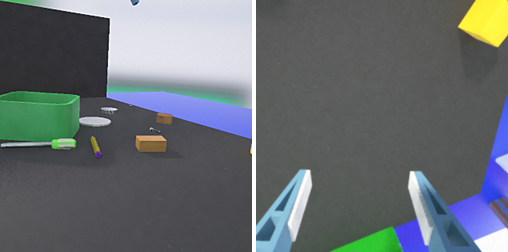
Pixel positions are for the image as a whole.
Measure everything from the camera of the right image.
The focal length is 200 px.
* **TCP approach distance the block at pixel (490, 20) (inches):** 9.5
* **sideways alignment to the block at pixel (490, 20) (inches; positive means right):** 7.2
